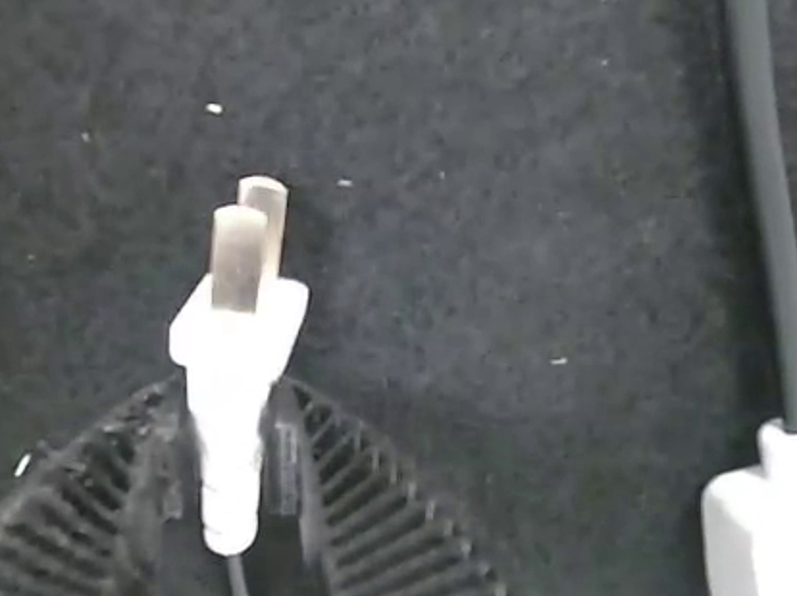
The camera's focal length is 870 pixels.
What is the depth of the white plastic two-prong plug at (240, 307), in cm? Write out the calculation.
Physical size ≈ 4.3 cm
Endpoints: (200, 488), (269, 179)
Size in the image = √((269 - 200)² + (488 - 179)²) = 317 px
Depth = focal length × physical size / size in the image = 870 × 4.3 / 317 = 11.8 cm
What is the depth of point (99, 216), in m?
0.118
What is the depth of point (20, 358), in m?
0.123
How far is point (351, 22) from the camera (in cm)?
11.1
